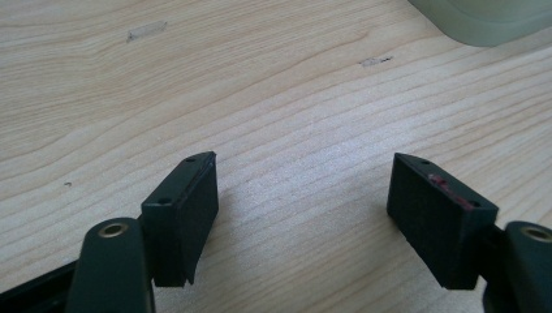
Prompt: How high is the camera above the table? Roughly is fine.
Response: Roughly 103 millimetres.

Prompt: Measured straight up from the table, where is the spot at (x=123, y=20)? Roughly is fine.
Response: Roughly 0 millimetres.

